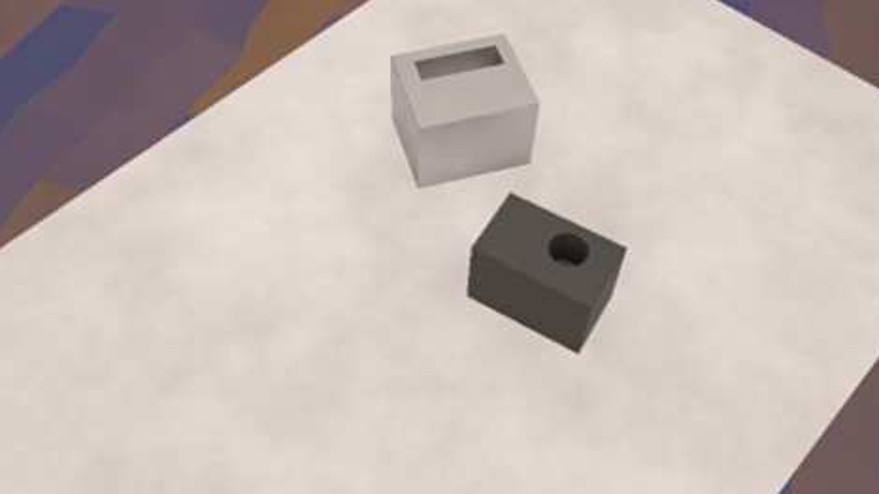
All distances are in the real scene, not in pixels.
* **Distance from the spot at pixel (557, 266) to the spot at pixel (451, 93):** 12.1 cm
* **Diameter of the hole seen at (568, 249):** 2.1 cm
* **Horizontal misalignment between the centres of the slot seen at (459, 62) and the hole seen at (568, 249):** 13.4 cm
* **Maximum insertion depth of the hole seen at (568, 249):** 2.5 cm
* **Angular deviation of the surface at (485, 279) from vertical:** 0°
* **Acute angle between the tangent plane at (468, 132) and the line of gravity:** 0°
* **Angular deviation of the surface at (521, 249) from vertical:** 90°
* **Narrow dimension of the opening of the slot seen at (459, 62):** 1.6 cm
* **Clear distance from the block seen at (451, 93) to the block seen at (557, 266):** 4.9 cm
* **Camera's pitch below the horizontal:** 55°
